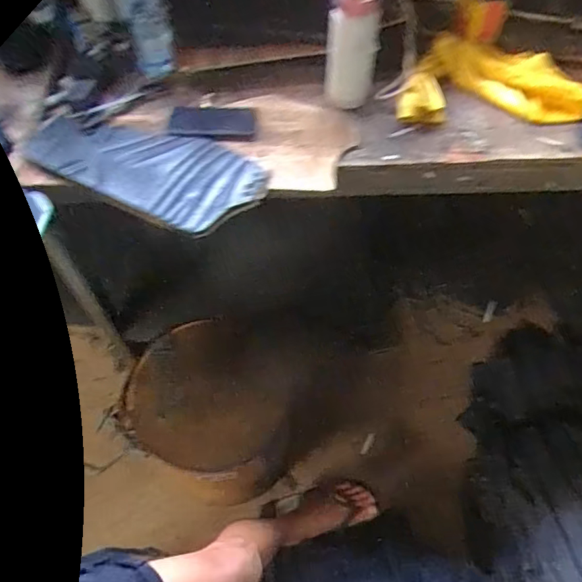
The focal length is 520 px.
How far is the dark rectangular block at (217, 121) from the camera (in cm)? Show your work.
Opposite edges: (167, 124), (257, 126)
Real size ≈ 16.5 cm
Size in the image = √((257 - 167)² + (126 - 124)²) = 90 px
Distance from the camera = focal length · real size / size in the image = 520 · 16.5 / 90 = 95.3 cm
